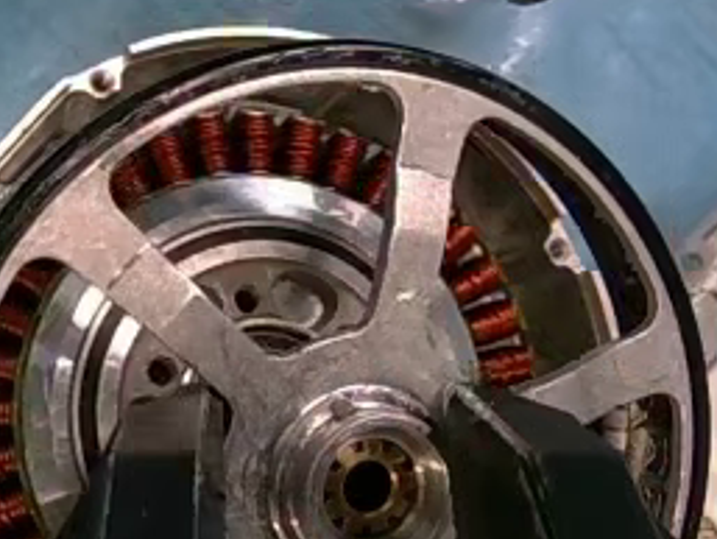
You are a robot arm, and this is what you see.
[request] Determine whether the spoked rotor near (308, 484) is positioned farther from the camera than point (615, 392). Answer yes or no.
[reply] No
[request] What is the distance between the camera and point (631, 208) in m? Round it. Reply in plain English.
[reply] I'd say 0.12 m.
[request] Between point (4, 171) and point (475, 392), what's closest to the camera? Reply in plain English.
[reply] It's point (475, 392).
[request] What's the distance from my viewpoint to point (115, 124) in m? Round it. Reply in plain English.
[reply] Somewhere near 0.10 m.
